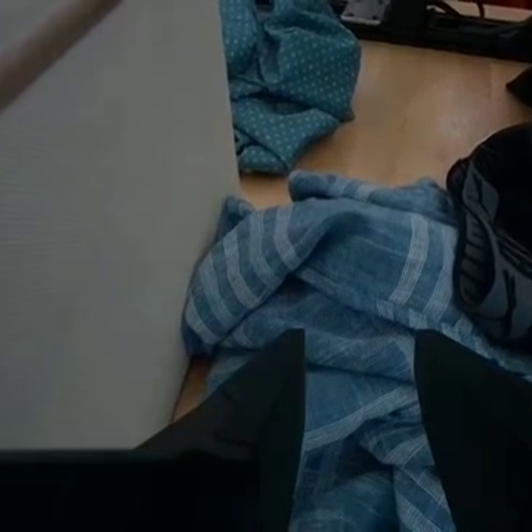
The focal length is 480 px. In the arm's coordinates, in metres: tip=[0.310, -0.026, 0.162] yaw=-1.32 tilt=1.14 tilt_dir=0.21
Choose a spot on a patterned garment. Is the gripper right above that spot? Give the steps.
Patterned garment: at (327, 265)
Where the gripper would land: (325, 521)
Error right in the picture ≈ -0.002 m
Error up in the picture ≈ 0.091 m
Picture right, in the arm's axes = (cos(yaw), sin(yaw)) = (cos(-1.32), sin(-1.32)) = (0.248, -0.969)
Picture up, in the arm's axes = (-sin(yaw), cos(yaw)) = (0.969, 0.248)
Move = error right × picture right + error up × picture up = -0.002 × (0.248, -0.969) + 0.091 × (0.969, 0.248) = (0.088, 0.025) m
New position = tip + move = (0.310, -0.026) + (0.088, 0.025) = (0.398, -0.001) m
Distance to move = √(0.088² + 0.025²) = 0.091 m
Lined up (within 0.02 m)? 0.091 ≥ 0.02, so no
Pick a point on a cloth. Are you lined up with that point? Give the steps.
Cloth: at (291, 46)
Where the gripper would land: (325, 521)
Error right in the picture ≈ -0.029 m
Error up in the picture ≈ 0.374 m
Picture right, in the arm's axes = (cos(yaw), sin(yaw)) = (cos(-1.32), sin(-1.32)) = (0.248, -0.969)
Picture up, in the arm's axes = (-sin(yaw), cos(yaw)) = (0.969, 0.248)
Move = error right × picture right + error up × picture up = -0.029 × (0.248, -0.969) + 0.374 × (0.969, 0.248) = (0.355, 0.121) m
New position = tip + move = (0.310, -0.026) + (0.355, 0.121) = (0.665, 0.095) m
Distance to move = √(0.355² + 0.121²) = 0.375 m
Lined up (within 0.02 m)? 0.375 ≥ 0.02, so no
